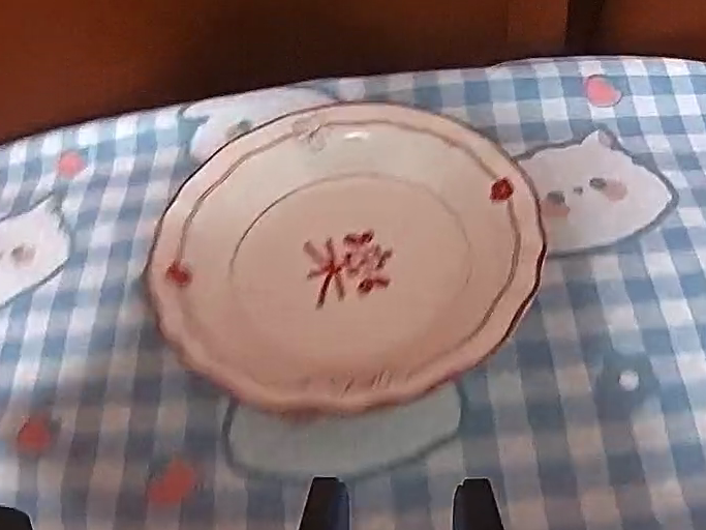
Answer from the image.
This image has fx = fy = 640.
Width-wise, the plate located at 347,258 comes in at 17 centimeters.
